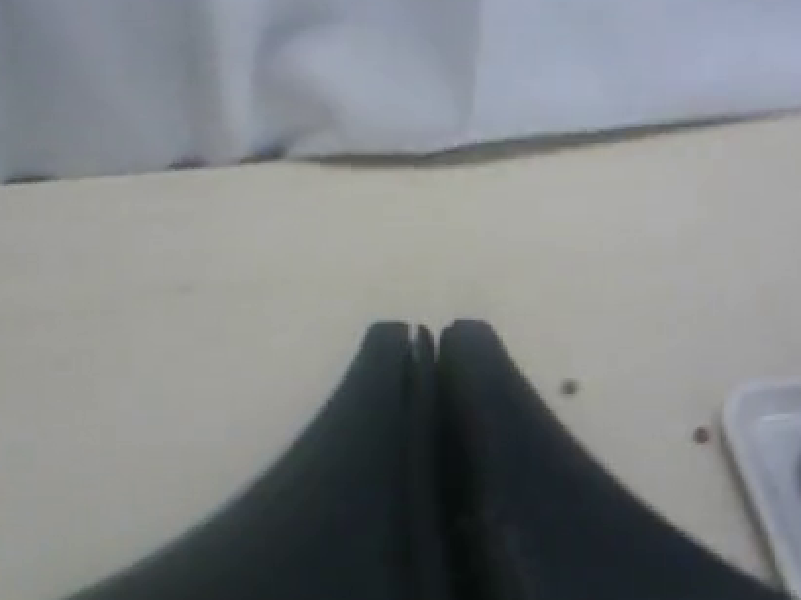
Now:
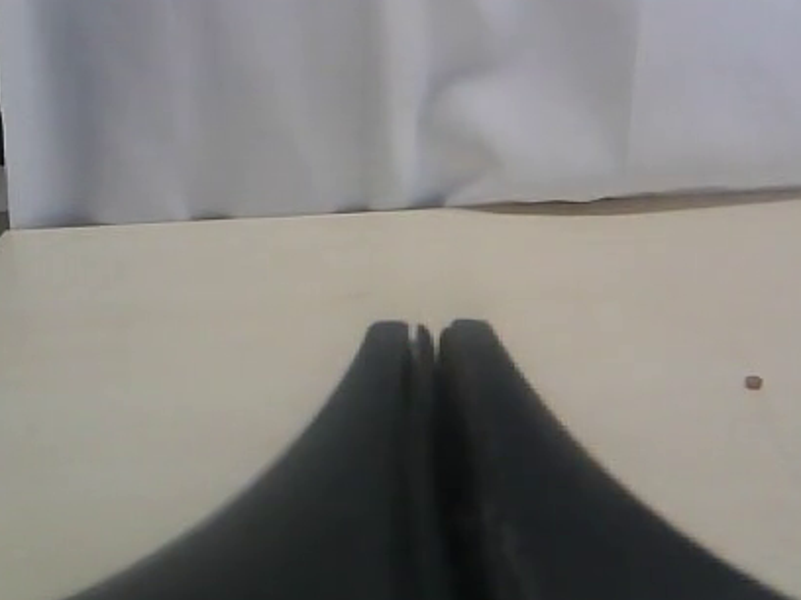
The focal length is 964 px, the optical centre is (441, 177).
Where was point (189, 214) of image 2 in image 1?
[2, 177]
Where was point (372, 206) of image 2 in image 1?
[206, 161]
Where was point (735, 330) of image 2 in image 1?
[560, 318]
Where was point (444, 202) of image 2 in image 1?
[284, 154]
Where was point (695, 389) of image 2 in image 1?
hidden
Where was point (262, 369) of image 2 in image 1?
[85, 386]
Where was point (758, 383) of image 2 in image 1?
[575, 387]
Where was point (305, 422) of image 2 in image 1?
[129, 454]
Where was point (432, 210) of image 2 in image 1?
[272, 164]
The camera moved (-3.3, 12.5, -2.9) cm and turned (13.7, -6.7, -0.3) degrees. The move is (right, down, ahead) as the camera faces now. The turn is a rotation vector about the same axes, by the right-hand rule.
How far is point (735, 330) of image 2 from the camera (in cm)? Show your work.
Match in image 1: (560, 318)
Lens distortion: small
Without the rotation = (560, 318) rotated by (-13.7, 6.7, 0.3) degrees = (688, 574)
Shift in y = 574 − 330 = 244 px
Pixels from centre = 574 − 177 = 397 px
Depth = (focal length × move down − pixels from centre × move ahead) / shift = (964 × 12.5 − 397 × (-2.9)) / 244 = (12050 − (-1151.3)) / 244 = 13201.3 / 244 = 54.1 cm
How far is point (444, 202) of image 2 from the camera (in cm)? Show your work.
Match in image 1: (284, 154)
Lens distortion: small
Without the rotation = (284, 154) rotated by (-13.7, 6.7, 0.3) degrees = (396, 386)
Shift in y = 386 − 202 = 184 px
Pixels from centre = 386 − 177 = 209 px
Depth = (focal length × move down − pixels from centre × move ahead) / shift = (964 × 12.5 − 209 × (-2.9)) / 184 = (12050 − (-606.1)) / 184 = 12656.1 / 184 = 68.8 cm
